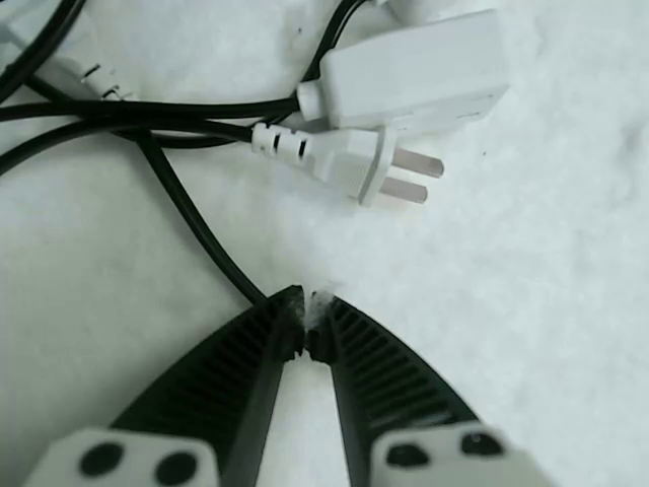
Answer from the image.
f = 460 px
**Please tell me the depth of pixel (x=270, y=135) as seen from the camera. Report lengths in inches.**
5.1

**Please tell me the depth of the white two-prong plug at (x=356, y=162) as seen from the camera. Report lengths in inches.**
5.0

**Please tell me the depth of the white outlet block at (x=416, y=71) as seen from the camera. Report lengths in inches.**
5.0

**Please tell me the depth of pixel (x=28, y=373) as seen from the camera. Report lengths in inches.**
5.1

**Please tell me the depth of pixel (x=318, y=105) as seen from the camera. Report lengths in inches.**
5.4

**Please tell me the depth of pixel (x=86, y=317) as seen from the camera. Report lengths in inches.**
5.2

